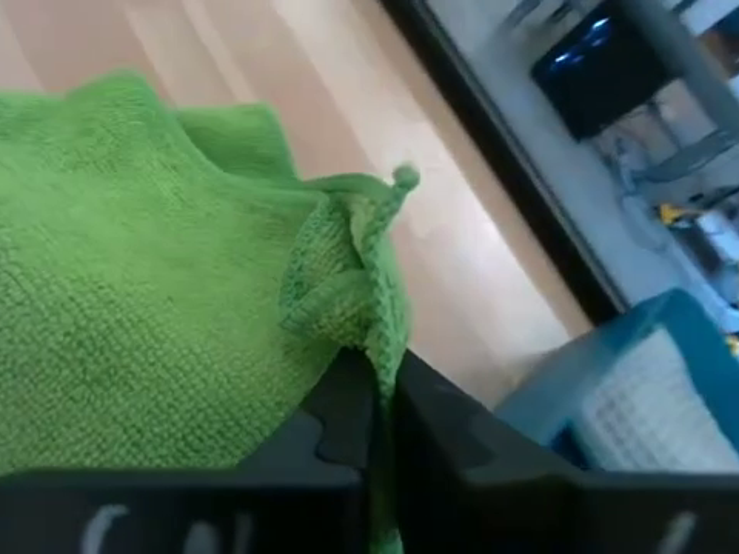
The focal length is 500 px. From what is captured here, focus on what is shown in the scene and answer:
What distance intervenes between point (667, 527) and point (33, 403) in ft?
0.47

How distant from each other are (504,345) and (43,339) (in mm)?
213

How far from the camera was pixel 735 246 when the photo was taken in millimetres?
2952

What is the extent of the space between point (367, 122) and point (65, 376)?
21.0 centimetres

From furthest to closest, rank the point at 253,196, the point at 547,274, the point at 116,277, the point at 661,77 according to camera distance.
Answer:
the point at 661,77 → the point at 547,274 → the point at 253,196 → the point at 116,277

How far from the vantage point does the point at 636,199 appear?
278.6cm

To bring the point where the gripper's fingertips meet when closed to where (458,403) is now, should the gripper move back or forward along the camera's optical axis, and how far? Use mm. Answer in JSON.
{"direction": "back", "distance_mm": 36}

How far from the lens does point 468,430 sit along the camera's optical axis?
66 millimetres

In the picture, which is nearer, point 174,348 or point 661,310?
point 174,348

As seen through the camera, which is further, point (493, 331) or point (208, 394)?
point (493, 331)

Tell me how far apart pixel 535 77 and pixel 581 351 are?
108.45 inches

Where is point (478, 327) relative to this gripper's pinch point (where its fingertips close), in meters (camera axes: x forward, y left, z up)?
(0.155, -0.053, -0.007)

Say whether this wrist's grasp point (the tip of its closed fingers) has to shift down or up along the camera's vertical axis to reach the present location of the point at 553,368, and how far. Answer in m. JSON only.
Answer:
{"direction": "down", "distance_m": 0.027}

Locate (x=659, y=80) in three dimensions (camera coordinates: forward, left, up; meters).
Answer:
(2.339, -1.295, 0.880)

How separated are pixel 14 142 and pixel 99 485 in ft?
0.57

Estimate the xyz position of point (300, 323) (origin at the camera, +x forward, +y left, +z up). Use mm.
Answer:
(122, 17, -11)

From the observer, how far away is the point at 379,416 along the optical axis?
84 millimetres

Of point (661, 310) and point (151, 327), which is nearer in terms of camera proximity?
point (151, 327)

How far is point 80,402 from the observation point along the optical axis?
12.9cm

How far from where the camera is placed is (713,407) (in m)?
0.29

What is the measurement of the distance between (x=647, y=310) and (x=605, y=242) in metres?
2.33

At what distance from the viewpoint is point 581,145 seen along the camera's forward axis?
8.752 ft

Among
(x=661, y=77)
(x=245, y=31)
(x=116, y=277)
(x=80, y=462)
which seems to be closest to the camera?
(x=80, y=462)

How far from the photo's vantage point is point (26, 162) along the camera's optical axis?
0.16 meters

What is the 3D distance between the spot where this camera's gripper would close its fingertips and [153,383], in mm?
67

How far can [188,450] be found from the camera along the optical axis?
0.419 feet

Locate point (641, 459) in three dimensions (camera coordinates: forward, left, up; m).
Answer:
(0.233, -0.121, -0.082)
